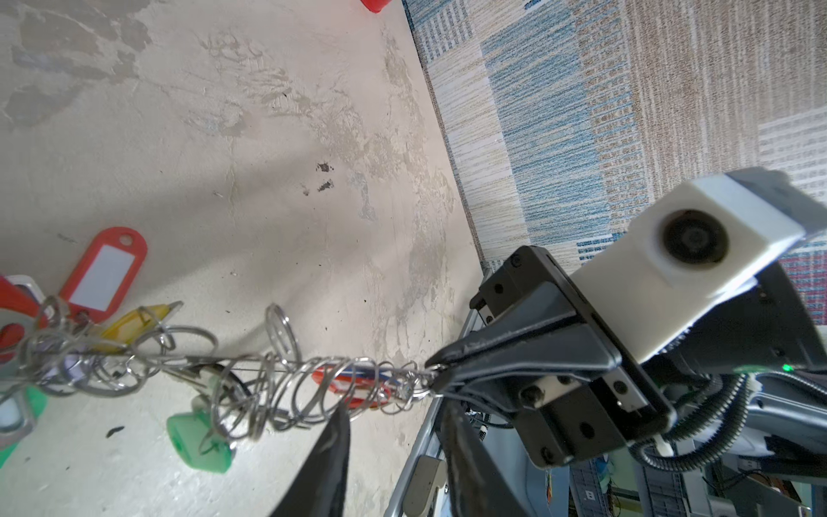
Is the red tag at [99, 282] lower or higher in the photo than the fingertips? higher
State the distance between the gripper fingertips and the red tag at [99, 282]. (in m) around 0.164 metres
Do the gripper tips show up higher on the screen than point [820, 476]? yes
